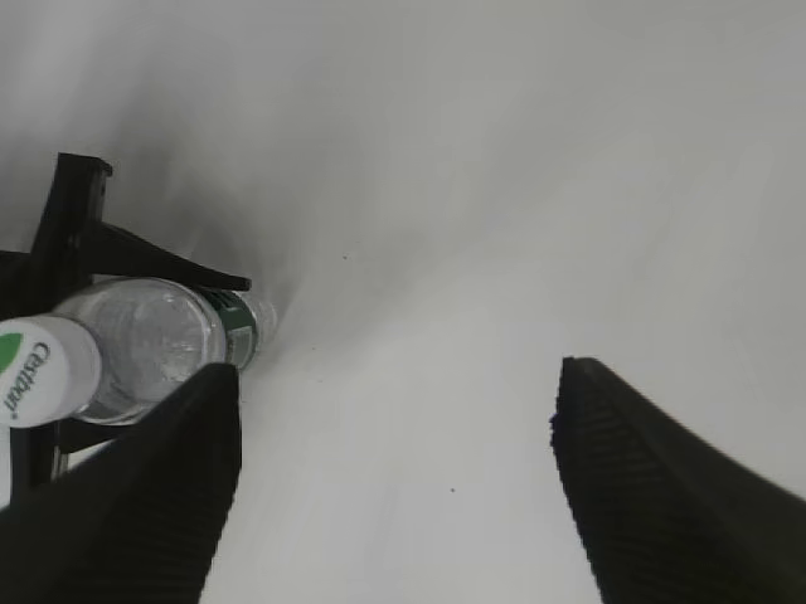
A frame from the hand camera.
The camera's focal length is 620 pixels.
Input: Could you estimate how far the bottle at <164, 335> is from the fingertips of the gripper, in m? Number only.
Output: 0.154
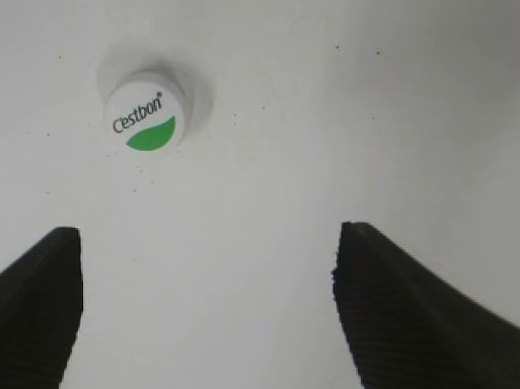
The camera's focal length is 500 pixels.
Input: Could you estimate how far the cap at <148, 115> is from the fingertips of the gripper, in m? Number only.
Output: 0.071
